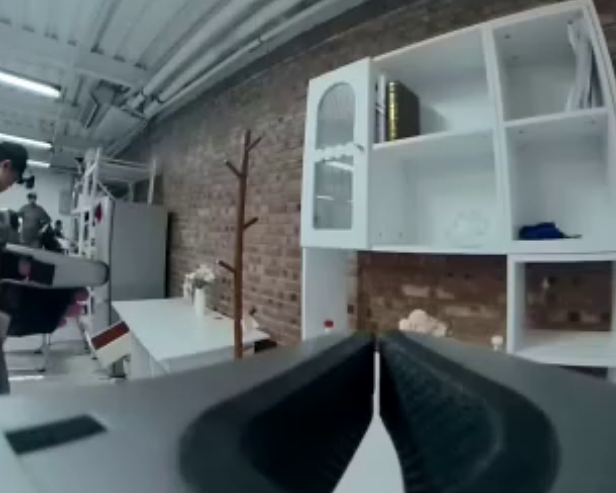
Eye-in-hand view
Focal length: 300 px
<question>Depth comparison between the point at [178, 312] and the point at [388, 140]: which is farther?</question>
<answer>The point at [178, 312]</answer>
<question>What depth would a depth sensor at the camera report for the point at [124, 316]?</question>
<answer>Around 1.91 metres</answer>
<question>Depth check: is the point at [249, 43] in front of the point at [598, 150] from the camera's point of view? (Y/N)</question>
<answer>N</answer>
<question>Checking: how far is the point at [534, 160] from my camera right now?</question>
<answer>Around 0.74 metres</answer>
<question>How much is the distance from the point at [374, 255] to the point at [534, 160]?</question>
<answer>Around 0.73 metres</answer>
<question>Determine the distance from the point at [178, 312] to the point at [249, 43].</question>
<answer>Around 1.89 metres</answer>
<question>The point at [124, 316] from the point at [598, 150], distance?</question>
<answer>Around 2.49 metres</answer>
